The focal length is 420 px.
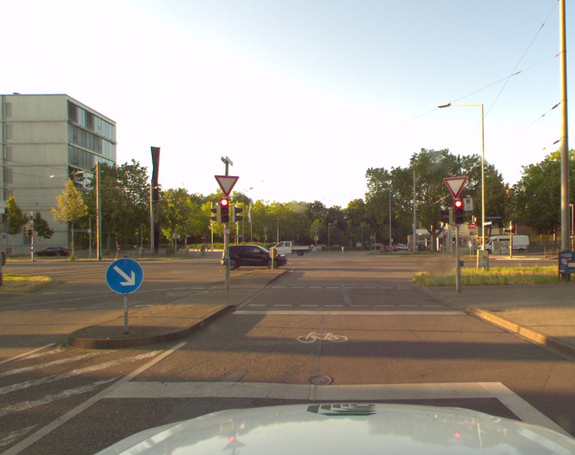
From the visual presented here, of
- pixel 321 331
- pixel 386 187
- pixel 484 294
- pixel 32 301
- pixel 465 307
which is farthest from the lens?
pixel 386 187

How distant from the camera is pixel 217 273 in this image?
24.0m

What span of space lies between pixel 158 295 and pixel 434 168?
56.1m

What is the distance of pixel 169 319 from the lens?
8.61 meters

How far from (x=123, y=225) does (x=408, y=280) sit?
55.4 m

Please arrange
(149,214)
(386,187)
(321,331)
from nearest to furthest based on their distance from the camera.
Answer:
(321,331) → (149,214) → (386,187)

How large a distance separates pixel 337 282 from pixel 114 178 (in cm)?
6727

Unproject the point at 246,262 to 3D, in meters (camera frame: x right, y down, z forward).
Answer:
(-2.39, 2.16, 26.29)

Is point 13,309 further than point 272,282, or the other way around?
point 272,282

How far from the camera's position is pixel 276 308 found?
10.8 m

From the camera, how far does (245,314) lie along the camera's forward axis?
973cm

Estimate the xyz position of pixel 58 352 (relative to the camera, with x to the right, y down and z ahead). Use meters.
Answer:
(-3.44, 1.89, 6.75)

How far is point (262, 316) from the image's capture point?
376 inches

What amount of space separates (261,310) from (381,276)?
38.5 ft

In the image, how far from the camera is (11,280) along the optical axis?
2120 cm

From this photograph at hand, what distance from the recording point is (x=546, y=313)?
8.15 m

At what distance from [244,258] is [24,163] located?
211 ft

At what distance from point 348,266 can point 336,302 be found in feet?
55.0

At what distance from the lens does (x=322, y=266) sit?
28.6m

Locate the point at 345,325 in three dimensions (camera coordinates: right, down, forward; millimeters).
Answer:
(1203, 1945, 8213)

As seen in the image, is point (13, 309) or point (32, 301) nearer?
point (13, 309)

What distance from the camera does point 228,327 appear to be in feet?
27.2

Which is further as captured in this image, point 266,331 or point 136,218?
point 136,218
